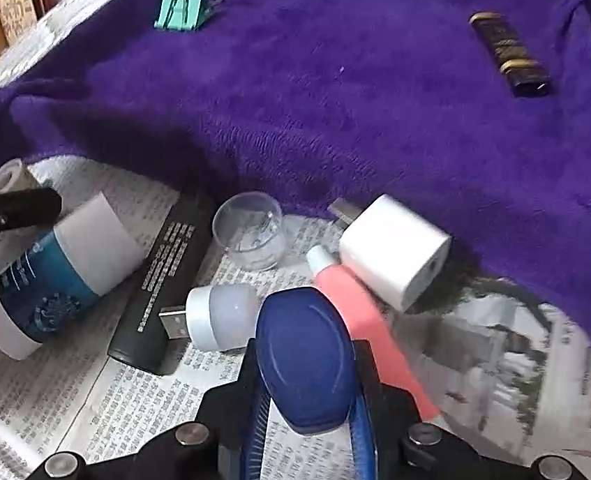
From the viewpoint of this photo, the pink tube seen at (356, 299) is 143 millimeters away.
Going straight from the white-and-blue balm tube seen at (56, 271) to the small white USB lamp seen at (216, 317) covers 68 millimeters.
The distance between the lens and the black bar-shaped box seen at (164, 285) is 157 millimeters.
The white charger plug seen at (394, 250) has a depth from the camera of 134 millimeters.
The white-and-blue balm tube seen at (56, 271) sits 145 millimeters from the camera.
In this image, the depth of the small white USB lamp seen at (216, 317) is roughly 136 millimeters.
